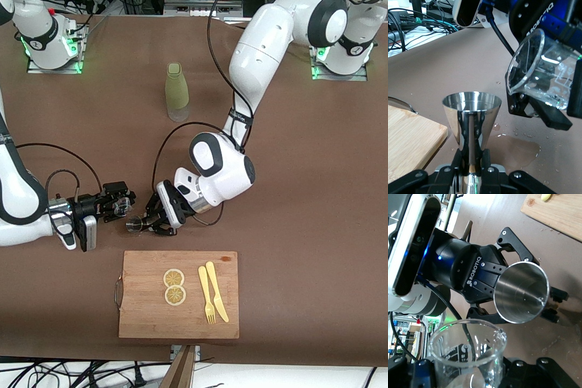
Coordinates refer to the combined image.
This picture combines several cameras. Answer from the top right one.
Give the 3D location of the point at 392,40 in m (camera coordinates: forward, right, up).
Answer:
(0.498, -0.298, 0.181)

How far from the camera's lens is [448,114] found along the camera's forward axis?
113 millimetres

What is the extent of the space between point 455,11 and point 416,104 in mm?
181

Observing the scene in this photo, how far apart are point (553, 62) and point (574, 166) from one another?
17.9 cm

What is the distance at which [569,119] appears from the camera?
0.321 meters

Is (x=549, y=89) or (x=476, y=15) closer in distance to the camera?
(x=549, y=89)

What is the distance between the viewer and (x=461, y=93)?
0.144m

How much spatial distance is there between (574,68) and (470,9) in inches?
5.86

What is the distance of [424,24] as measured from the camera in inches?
26.90

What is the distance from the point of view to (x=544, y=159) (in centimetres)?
23.8

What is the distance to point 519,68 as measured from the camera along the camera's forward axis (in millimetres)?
166

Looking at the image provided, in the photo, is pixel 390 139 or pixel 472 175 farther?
pixel 390 139

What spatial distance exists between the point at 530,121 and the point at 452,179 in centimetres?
22.2

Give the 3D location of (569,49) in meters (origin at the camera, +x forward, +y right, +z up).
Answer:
(0.146, 0.078, 0.044)

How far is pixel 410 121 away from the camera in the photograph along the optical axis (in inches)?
9.45

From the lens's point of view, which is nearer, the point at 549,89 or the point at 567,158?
the point at 549,89

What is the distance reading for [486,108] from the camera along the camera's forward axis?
0.457ft
